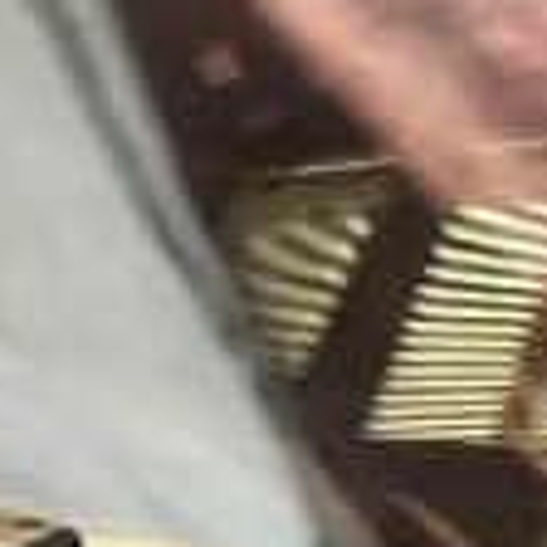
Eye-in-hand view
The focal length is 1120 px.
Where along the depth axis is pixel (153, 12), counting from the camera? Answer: 15 centimetres or so.
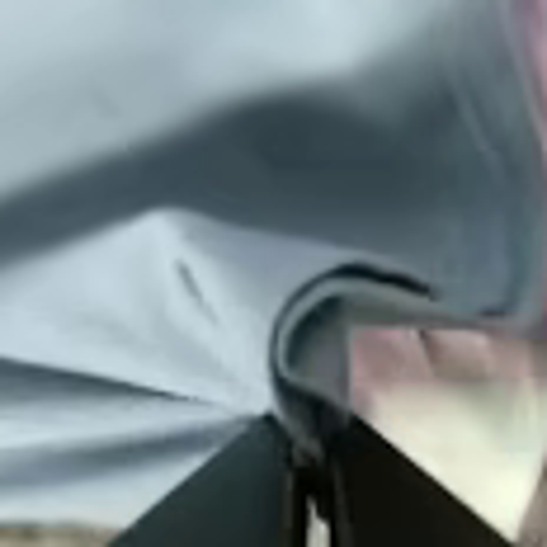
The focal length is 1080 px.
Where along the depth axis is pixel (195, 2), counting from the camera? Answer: 22 centimetres or so.
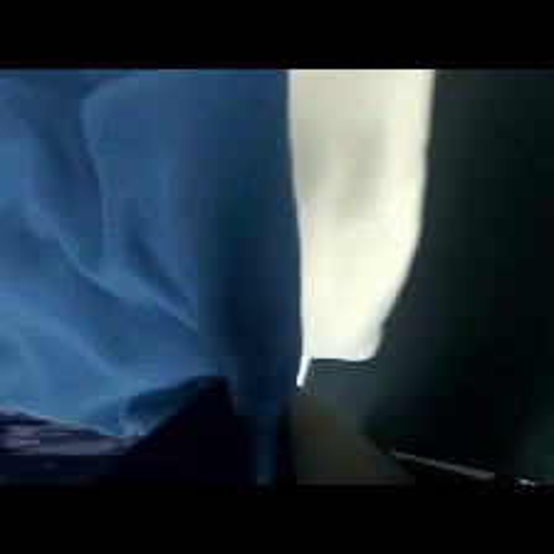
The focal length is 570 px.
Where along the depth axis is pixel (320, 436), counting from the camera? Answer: 12 centimetres or so.
